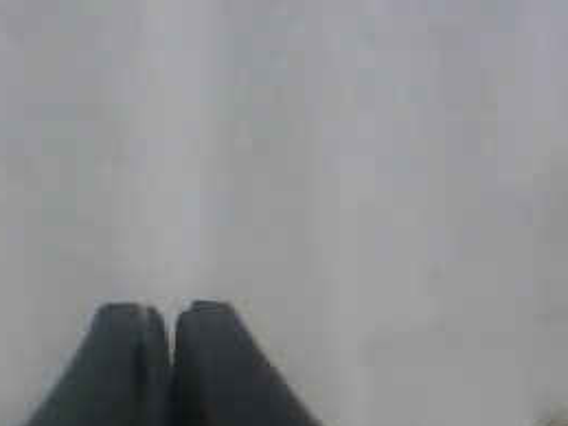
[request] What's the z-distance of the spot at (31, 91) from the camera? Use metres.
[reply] About 0.737 m
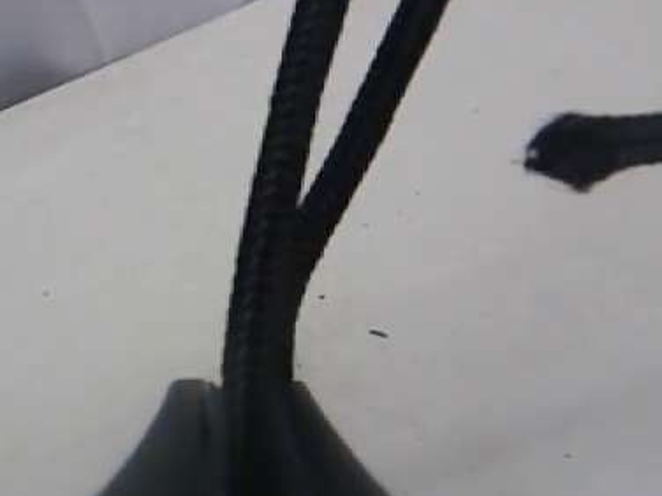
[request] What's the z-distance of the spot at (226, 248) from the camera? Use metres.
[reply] About 0.278 m
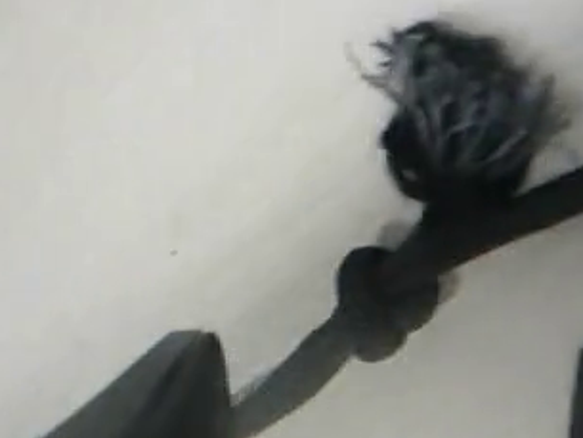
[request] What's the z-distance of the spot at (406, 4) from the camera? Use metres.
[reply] About 0.173 m
